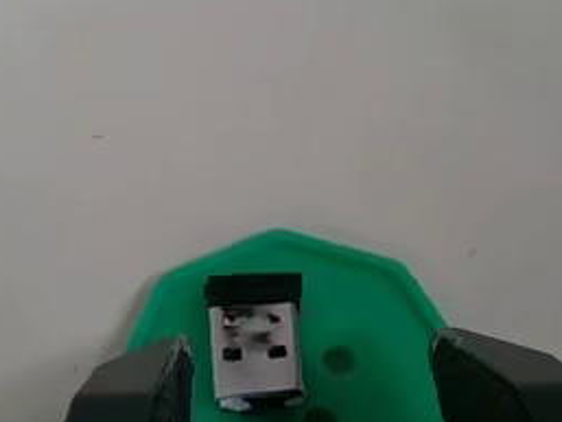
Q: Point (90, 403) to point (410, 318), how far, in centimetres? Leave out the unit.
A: 6.4
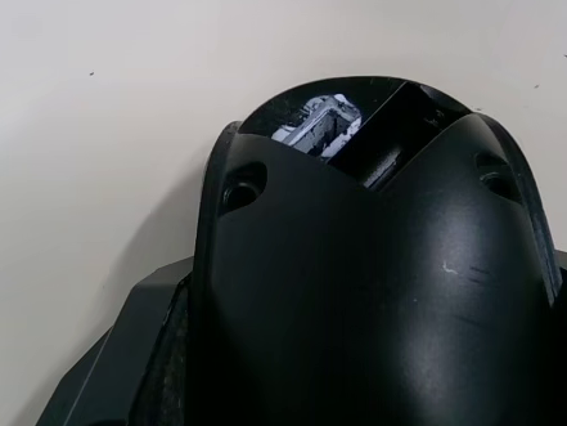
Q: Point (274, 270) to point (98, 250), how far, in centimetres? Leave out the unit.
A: 5.8
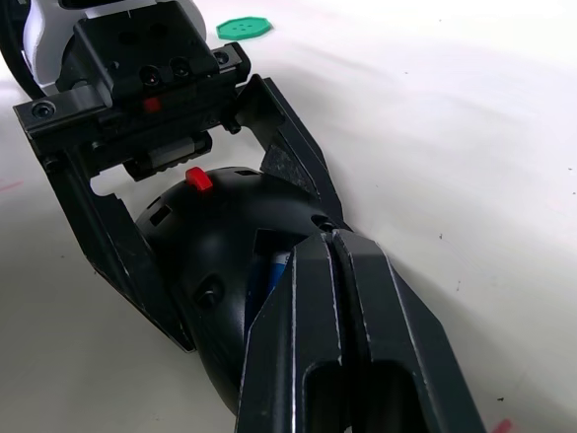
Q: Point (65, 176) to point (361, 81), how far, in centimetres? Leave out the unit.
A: 18.0
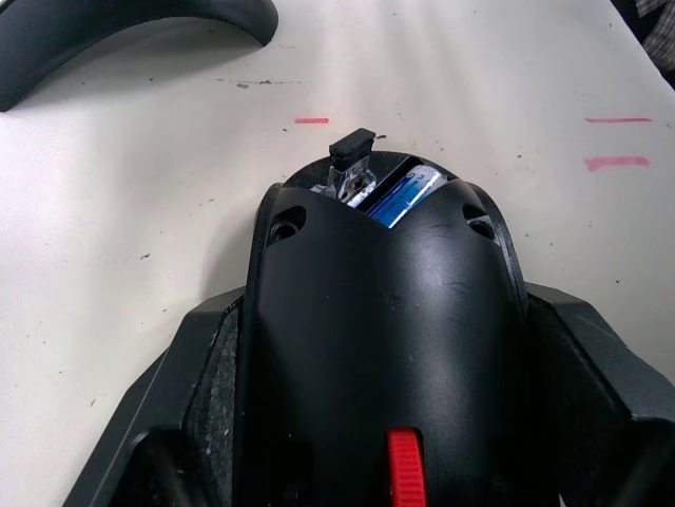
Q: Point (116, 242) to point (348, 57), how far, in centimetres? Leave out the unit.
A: 11.6
